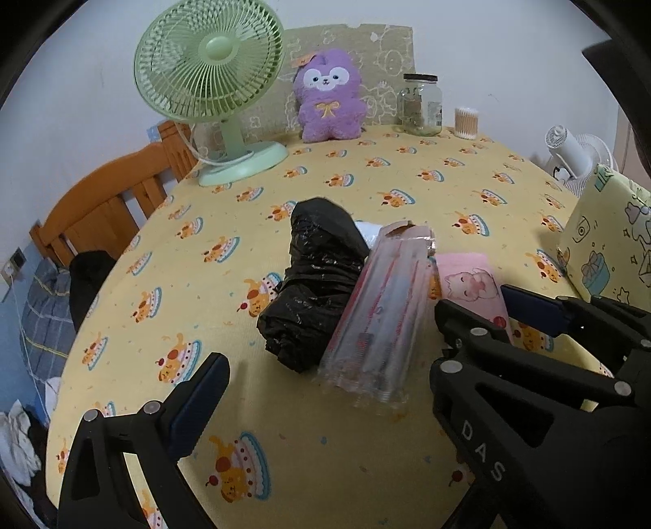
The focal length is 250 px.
Operator: Let me know the depth of the spot at pixel (176, 212). Use mm. Number only.
Robot: 308
Operator: Which is more close to camera, the spot at pixel (496, 149) or the spot at pixel (422, 385)?
Robot: spot at pixel (422, 385)
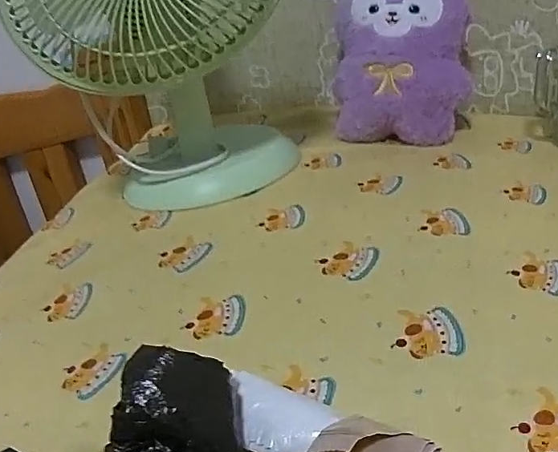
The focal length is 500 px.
Operator: Let me know the depth of the spot at pixel (397, 33). Use mm. Number only.
Robot: 440
Operator: Which is more close to camera, the spot at pixel (364, 245) or the spot at pixel (331, 377)?
Robot: spot at pixel (331, 377)
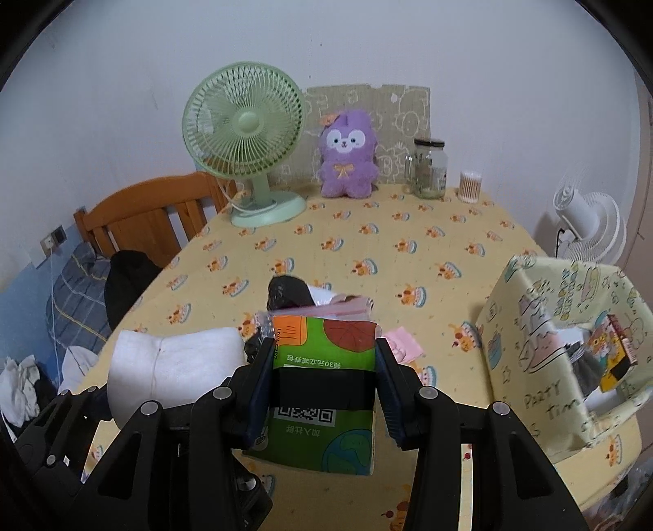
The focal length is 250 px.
Operator: Let me know the depth of the spot at pixel (195, 301). Use mm. Number only.
Robot: 320
Operator: Which is more close to camera, the spot at pixel (302, 372) or the spot at pixel (520, 297)?
Robot: spot at pixel (302, 372)
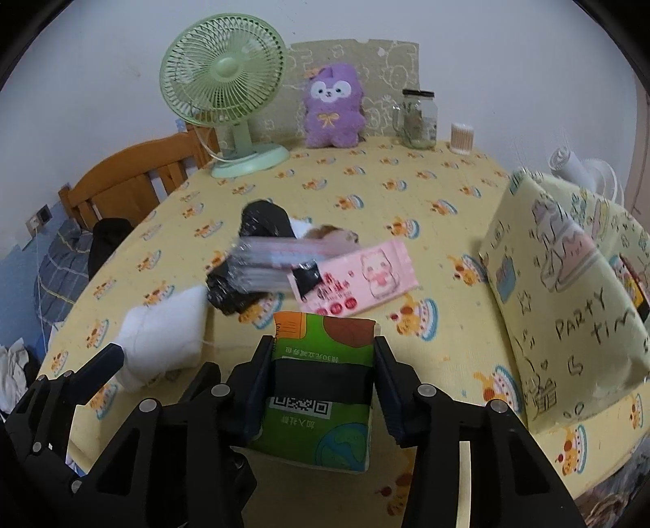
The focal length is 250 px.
Operator: Let me know the depth of the spot at pixel (472, 266). Use mm. Number only.
Robot: 200
Operator: Which is more close to camera, the spot at pixel (262, 420) or the spot at pixel (122, 260)?
Robot: spot at pixel (262, 420)
